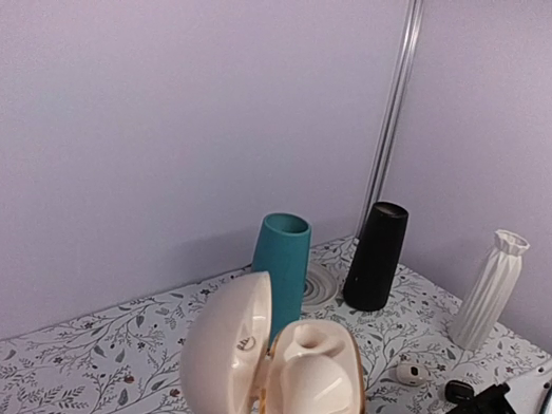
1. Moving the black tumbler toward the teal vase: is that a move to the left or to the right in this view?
Left
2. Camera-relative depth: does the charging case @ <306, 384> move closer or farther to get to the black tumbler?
Farther
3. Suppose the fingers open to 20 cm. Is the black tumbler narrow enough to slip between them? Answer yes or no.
Yes
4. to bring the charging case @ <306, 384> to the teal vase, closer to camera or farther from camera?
Farther
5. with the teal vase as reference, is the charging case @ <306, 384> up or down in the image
Down
